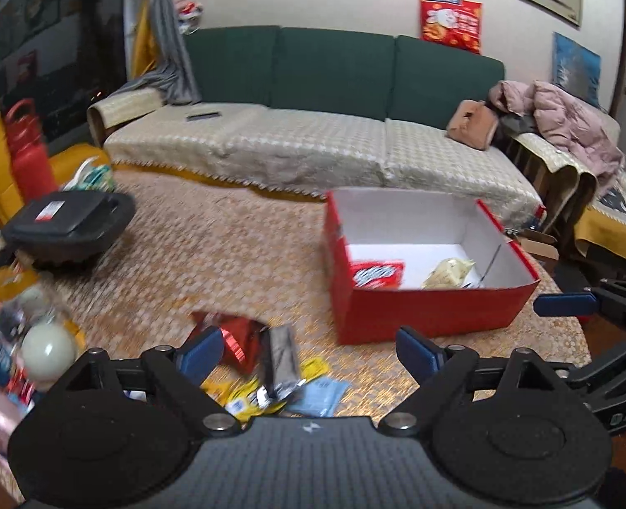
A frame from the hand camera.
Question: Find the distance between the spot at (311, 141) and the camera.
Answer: Approx. 107.5 centimeters

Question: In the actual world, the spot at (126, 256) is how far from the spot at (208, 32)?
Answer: Approx. 159.9 centimeters

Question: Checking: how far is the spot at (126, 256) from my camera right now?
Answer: Approx. 47.9 centimeters

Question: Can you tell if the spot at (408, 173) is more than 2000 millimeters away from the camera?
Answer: No

